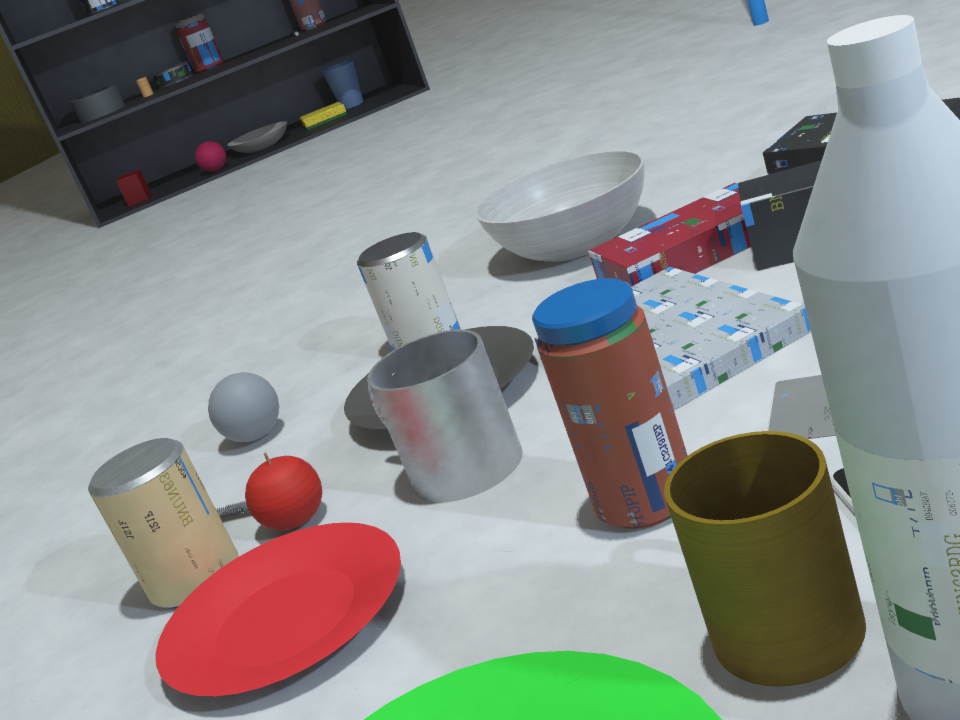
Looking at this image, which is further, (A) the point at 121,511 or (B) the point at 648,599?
(A) the point at 121,511

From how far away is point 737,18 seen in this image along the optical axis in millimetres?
2101

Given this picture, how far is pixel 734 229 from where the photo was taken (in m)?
1.074

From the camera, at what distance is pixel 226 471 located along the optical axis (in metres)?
1.029

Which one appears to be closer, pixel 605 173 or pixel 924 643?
pixel 924 643

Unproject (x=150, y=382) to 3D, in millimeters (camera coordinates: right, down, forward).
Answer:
(-395, 27, 1336)

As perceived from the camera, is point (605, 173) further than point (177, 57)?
No

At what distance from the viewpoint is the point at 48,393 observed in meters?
1.436

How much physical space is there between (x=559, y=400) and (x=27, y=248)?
6.796 ft

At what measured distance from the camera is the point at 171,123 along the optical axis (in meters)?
2.649

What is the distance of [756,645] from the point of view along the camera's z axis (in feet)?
1.821

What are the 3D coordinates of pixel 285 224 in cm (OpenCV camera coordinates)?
(-32.1, -22.3, 183.7)

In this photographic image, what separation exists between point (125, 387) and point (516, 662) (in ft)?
2.855

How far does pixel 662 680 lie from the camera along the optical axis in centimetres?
56.8

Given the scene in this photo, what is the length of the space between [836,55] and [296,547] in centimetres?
56.5

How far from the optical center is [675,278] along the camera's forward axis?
1021mm

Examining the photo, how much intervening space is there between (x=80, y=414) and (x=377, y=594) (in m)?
0.714
